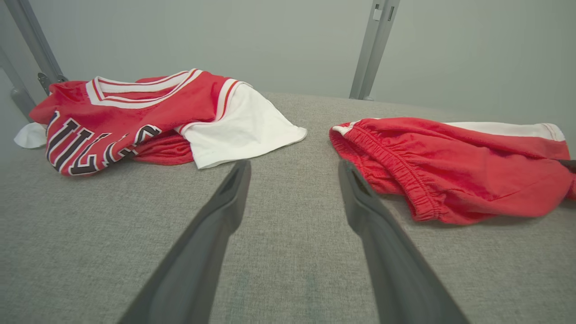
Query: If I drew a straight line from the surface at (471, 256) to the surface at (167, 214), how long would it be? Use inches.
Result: Close to 9.9 in.
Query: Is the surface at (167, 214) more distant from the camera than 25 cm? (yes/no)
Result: No
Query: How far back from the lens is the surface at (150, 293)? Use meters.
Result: The camera is 0.054 m from the surface at (150, 293).
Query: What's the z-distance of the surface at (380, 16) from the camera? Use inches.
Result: Maybe 21.4 in.
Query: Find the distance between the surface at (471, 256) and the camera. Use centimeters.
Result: Approximately 17.1 cm.
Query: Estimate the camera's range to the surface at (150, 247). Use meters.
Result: That's 0.161 m.
